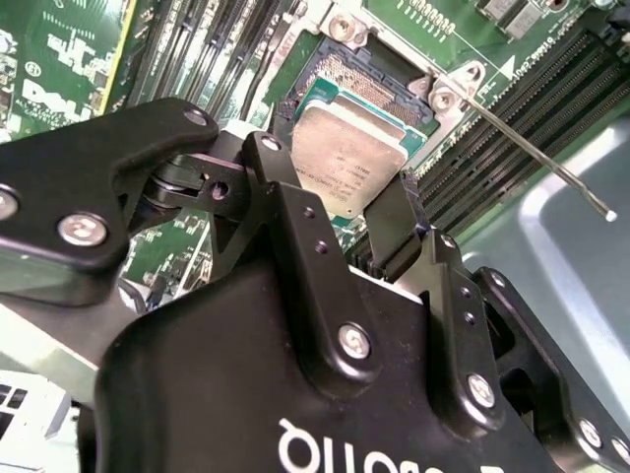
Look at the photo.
Along the camera's viewing axis, the cpu at 345,159 is 14.7cm out.
The image puts the thin lever at 532,148 at a depth of 11.5cm.
Seen from the camera, the spot at 36,379 lies at a depth of 22.3cm.
The z-distance from the camera to the spot at 203,118 is 10.9cm.
The spot at 36,379 and the cpu at 345,159 sit about 21.8cm from each other.
The scene depth at the spot at 105,239 is 6.3cm.
Between the spot at 168,125 and the spot at 25,87, the nearer to the camera turns out to be the spot at 168,125.
Seen from the camera, the spot at 31,382 lies at a depth of 22.0cm.
